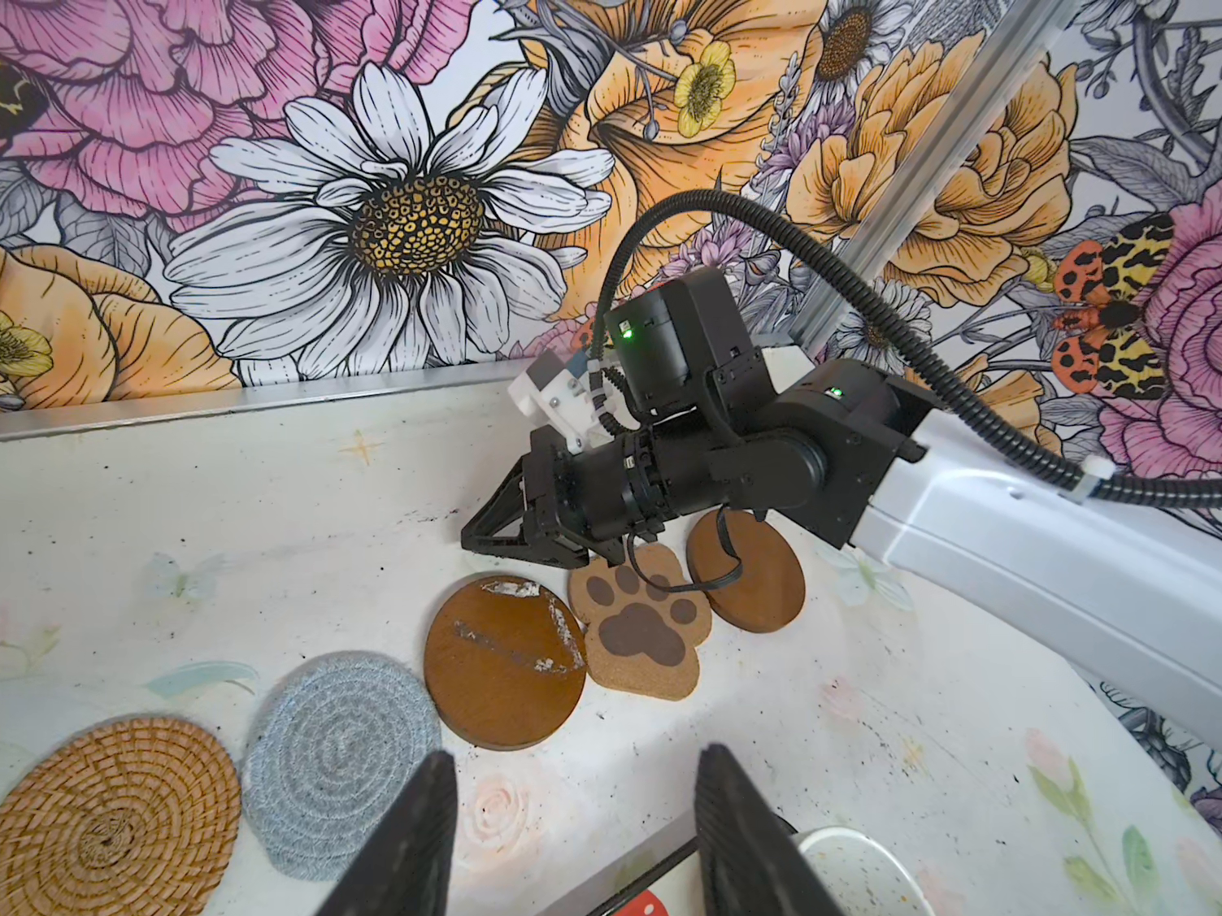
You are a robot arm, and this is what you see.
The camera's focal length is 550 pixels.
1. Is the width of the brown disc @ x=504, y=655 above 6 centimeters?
yes
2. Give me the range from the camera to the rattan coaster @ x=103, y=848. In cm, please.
~26.1 centimeters
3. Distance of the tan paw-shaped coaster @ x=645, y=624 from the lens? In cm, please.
~41.9 centimeters
